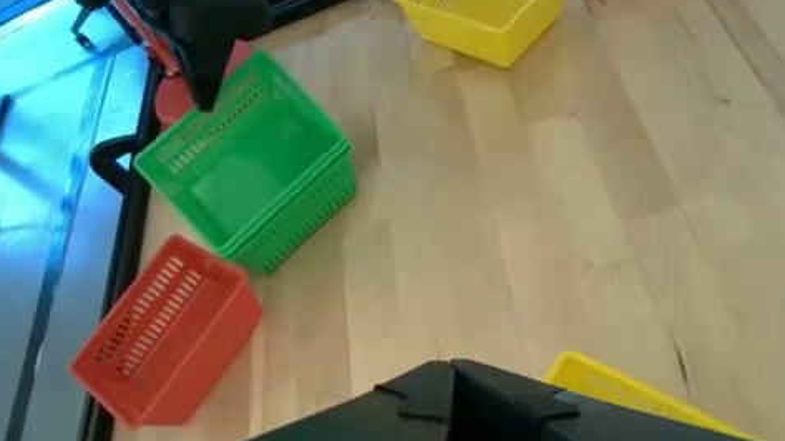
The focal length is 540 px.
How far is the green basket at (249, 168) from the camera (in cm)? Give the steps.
Physical size ≈ 16.6 cm
Edge pixels: (192, 224), (319, 107)
Apparent size = sqrt((319 - 192)^2 + (224 - 107)^2) = 173 px
Distance from the camera = focal length * physical size / apparent size = 540 * 16.6 / 173 = 51.8 cm
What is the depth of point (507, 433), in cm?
7.6
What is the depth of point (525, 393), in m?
0.085
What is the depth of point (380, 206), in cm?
51.8
